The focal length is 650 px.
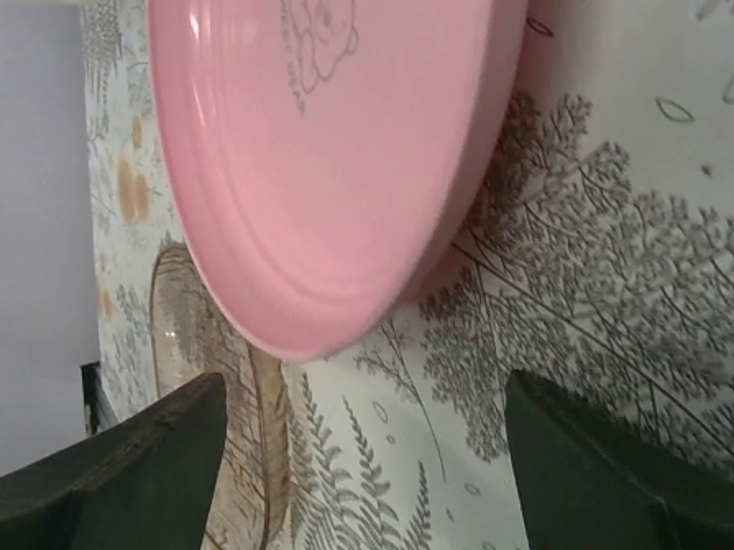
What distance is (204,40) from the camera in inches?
9.98

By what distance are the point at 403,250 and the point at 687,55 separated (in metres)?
0.083

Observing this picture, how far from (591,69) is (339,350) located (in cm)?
8.7

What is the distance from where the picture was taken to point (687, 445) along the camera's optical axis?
0.384 feet

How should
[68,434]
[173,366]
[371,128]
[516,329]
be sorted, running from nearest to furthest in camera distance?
1. [516,329]
2. [371,128]
3. [173,366]
4. [68,434]

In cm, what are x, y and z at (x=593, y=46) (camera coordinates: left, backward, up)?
(-4.4, -12.6, 4.4)

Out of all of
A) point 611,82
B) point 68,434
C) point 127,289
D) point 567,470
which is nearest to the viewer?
point 567,470

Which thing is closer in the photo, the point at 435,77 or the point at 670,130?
the point at 670,130

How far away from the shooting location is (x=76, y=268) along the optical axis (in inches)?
23.49

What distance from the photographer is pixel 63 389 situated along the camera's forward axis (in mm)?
642

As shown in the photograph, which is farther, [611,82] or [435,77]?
[435,77]

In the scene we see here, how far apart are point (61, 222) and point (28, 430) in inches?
8.87

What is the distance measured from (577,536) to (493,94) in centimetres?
7.7

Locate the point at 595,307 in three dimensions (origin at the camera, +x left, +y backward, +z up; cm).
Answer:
(-4.7, -13.2, -0.7)

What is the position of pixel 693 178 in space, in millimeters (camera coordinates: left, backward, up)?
(-57, -112, 17)

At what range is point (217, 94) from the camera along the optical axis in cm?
25.6

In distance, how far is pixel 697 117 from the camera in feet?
0.362

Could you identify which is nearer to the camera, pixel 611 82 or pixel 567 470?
pixel 567 470

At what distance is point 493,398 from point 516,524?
0.032 metres

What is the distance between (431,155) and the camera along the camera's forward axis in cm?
16.4

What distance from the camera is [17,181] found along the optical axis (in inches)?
21.35

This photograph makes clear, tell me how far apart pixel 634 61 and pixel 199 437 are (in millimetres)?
108

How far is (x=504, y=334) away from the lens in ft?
0.505
